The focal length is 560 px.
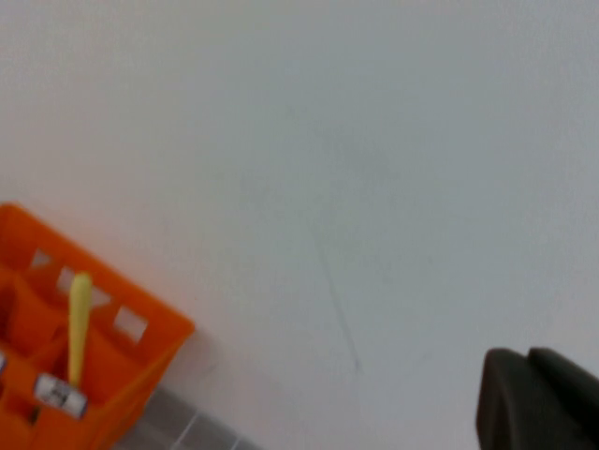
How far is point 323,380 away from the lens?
1.707 feet

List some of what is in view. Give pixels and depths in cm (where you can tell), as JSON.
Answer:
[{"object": "yellow handle", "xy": [79, 324]}, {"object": "bare white wall", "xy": [328, 141], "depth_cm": 43.8}]

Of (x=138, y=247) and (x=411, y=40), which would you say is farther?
(x=138, y=247)

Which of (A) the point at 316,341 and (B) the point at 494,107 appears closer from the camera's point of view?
(B) the point at 494,107

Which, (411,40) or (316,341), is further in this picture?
(316,341)

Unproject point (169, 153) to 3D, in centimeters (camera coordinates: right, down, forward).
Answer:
(-10.3, -6.6, 47.9)

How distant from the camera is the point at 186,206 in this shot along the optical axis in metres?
0.493

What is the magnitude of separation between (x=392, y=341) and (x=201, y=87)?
265 millimetres

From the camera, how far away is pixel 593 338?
1.432 feet

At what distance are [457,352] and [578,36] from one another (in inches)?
10.01

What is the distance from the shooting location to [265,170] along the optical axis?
461 millimetres

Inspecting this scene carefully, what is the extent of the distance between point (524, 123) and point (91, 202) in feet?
1.211

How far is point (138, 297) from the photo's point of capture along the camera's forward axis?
0.534 m

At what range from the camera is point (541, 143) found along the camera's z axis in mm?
394

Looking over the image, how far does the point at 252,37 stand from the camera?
0.427 m

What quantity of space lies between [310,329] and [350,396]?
0.074m

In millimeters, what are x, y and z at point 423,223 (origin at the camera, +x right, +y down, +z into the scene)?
(103, -6, 439)

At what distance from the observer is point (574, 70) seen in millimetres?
373
